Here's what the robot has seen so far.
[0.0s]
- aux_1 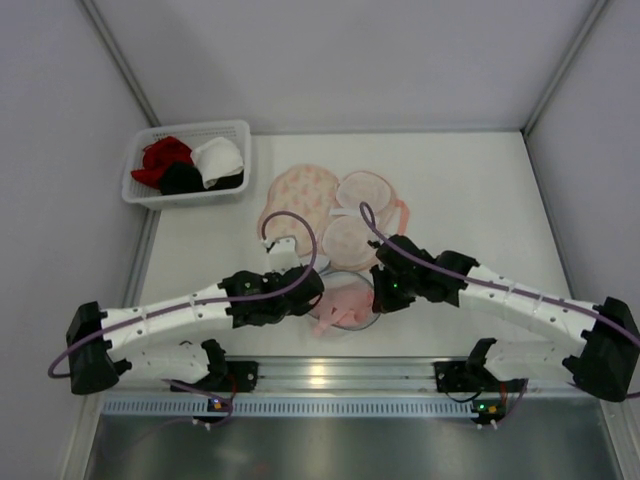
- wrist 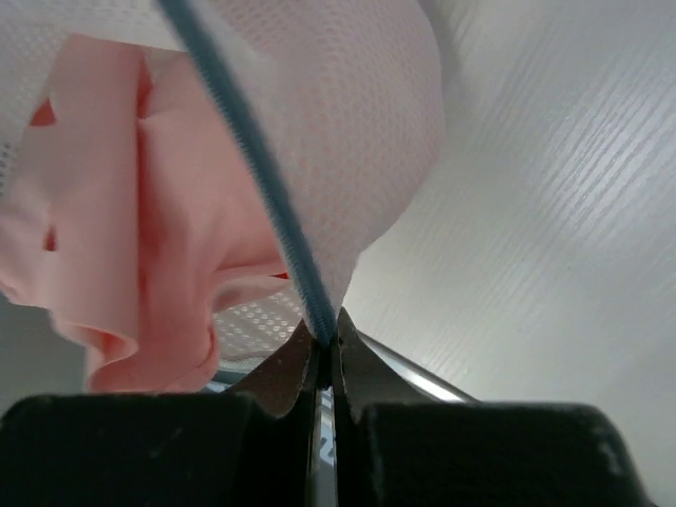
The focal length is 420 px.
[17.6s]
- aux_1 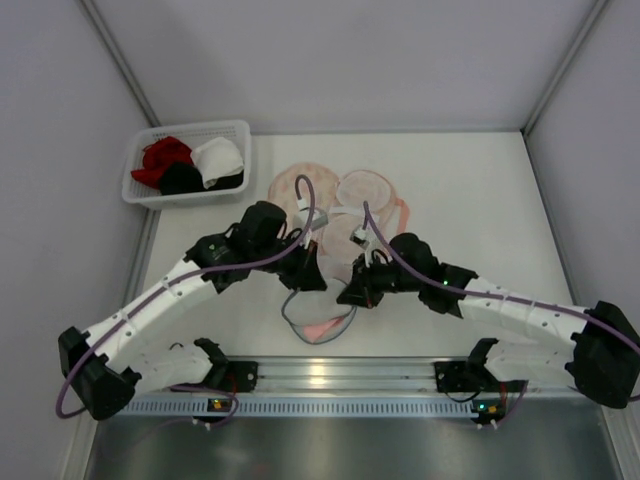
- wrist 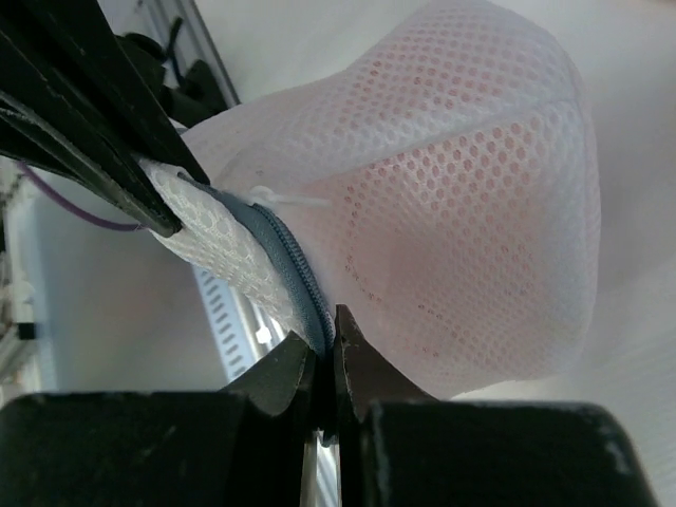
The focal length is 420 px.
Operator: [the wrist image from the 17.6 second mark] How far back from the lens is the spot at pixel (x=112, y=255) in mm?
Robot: 528 mm
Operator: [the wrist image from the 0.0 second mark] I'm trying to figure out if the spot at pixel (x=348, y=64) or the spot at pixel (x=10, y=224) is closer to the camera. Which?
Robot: the spot at pixel (x=348, y=64)
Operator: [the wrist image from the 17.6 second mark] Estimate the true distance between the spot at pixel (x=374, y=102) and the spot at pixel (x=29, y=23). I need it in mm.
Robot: 84 mm
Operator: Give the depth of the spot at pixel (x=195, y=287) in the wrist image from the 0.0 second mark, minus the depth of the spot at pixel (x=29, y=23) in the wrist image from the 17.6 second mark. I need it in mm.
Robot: 86 mm
